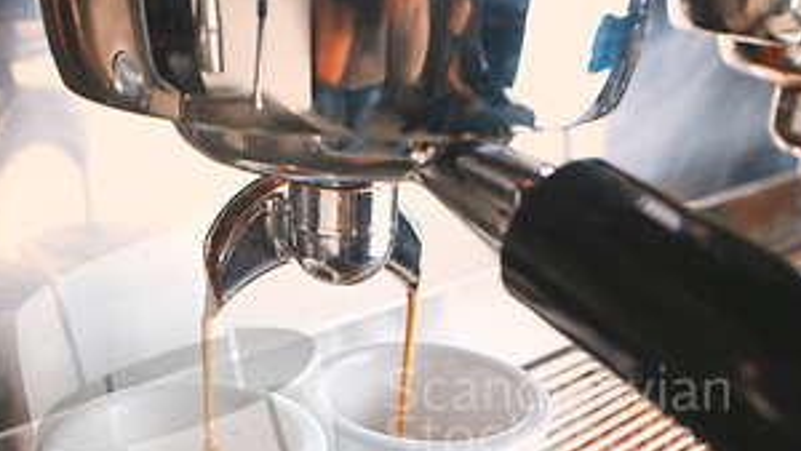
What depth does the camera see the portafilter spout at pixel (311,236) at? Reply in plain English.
It's 24.9 cm away.
